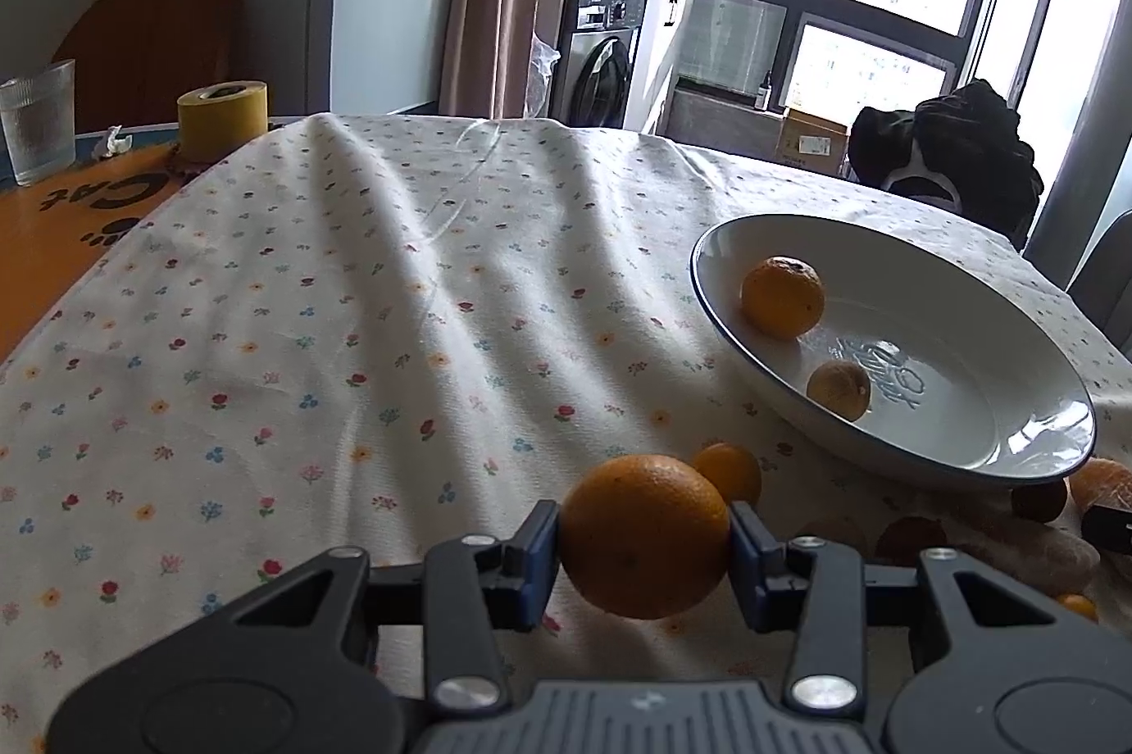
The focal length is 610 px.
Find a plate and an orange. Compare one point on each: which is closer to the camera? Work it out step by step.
Plate: at (1038, 412), depth ≈ 25.5 cm
Orange: at (643, 547), depth ≈ 12.3 cm
Compare the depths: 12.3 < 25.5
Answer: orange
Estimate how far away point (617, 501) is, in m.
0.126
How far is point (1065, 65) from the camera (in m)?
1.291
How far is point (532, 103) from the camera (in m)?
1.496
